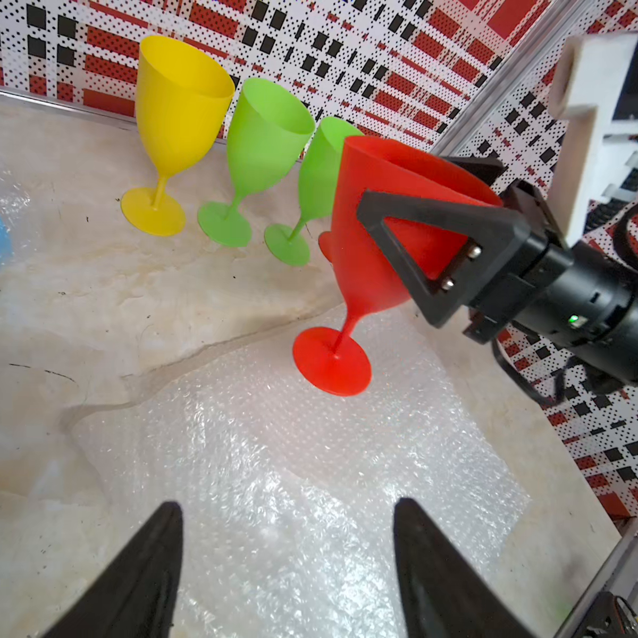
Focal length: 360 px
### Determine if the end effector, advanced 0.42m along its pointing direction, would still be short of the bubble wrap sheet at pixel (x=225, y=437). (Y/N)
N

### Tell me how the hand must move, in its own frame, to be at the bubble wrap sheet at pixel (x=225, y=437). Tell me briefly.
You'd move 0.055m left, 0.154m down and 0.184m forward.

